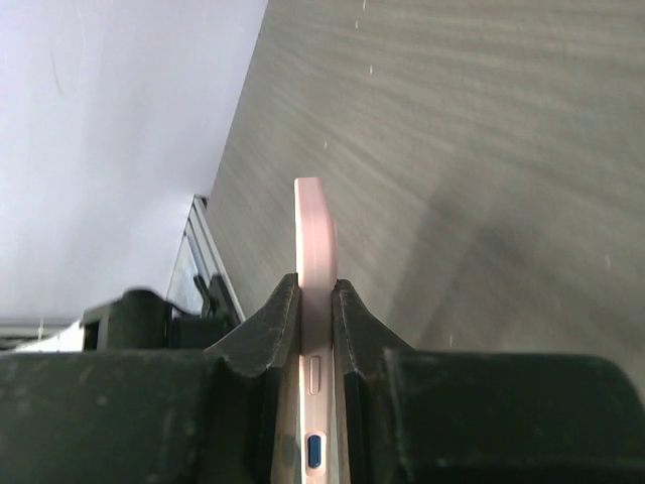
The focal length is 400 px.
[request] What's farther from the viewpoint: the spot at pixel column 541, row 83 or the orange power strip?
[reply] no orange power strip visible
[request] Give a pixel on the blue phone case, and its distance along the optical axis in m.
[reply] blue phone case not visible
